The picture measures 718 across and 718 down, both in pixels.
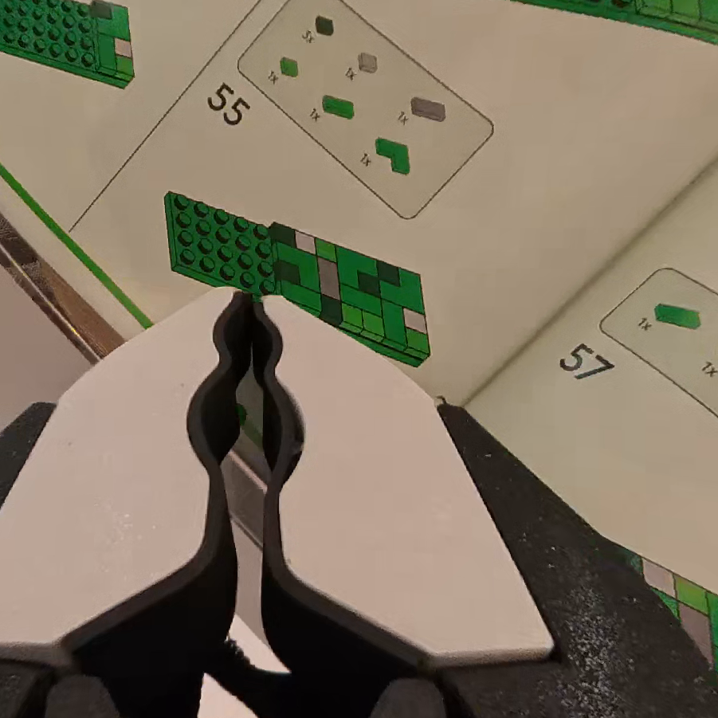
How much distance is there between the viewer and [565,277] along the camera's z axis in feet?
0.453

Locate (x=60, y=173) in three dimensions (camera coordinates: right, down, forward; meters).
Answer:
(-0.072, -0.045, 0.144)

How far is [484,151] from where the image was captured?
0.443 feet

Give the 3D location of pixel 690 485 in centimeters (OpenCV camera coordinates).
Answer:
(5.7, 2.2, 12.6)

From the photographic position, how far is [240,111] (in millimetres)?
139

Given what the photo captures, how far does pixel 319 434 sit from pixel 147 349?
3.4 centimetres

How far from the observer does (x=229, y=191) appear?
139mm

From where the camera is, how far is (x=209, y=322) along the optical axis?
4.30 inches

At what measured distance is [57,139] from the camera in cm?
14.4

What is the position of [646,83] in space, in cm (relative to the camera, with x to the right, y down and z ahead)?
(5.3, -5.3, 13.3)

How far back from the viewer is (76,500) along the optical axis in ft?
0.244

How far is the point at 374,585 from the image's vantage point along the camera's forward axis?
0.071 metres

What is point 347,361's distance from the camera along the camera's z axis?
0.345 feet
